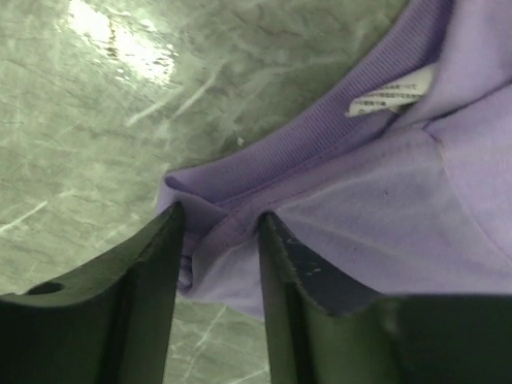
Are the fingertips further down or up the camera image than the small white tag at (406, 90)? Down
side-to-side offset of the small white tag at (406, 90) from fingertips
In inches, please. Right by 2.2 inches
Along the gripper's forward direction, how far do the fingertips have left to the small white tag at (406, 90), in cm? 1.2 centimetres
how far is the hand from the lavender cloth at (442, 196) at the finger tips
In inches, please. 3.1 inches
